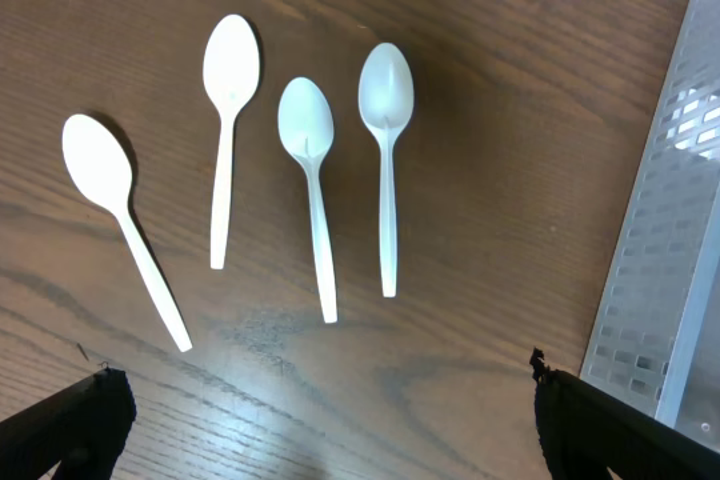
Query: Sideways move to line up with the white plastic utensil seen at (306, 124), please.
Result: left: 15 mm
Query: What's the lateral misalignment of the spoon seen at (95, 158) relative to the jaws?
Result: left: 153 mm
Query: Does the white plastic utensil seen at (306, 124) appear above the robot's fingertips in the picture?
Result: yes
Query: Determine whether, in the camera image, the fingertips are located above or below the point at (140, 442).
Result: above
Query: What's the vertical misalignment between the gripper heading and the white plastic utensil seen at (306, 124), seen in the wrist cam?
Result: up: 14 mm
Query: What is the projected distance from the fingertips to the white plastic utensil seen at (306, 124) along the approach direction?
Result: 225 mm
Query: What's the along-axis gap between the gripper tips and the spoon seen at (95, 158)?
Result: 206 mm
